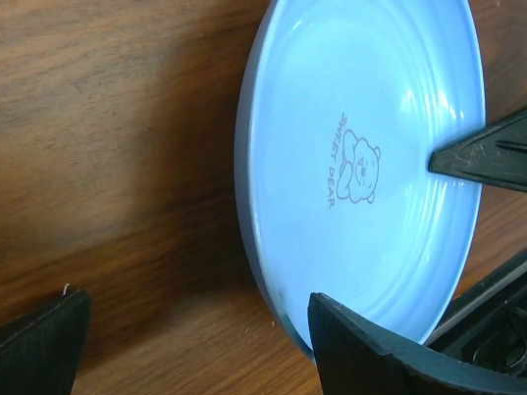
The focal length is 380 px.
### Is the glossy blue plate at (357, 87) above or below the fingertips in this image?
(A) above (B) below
A

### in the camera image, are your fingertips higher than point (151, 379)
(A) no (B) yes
B

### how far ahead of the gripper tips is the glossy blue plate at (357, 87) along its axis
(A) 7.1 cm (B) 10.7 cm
B

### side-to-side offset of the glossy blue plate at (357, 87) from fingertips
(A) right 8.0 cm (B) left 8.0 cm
A

